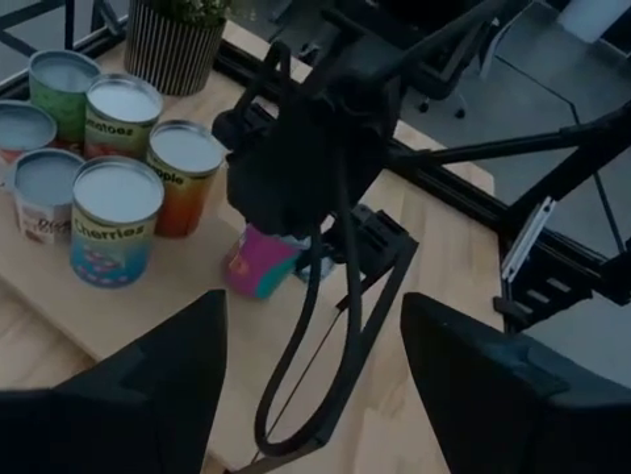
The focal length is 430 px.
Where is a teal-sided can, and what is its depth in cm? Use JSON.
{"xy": [118, 190], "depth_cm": 32.7}
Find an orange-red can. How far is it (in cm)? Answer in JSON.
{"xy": [186, 152], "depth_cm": 37.8}
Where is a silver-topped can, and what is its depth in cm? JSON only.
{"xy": [125, 100], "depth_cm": 38.6}
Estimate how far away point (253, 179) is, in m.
0.273
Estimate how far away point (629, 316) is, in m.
2.479
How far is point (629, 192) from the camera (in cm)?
373.5
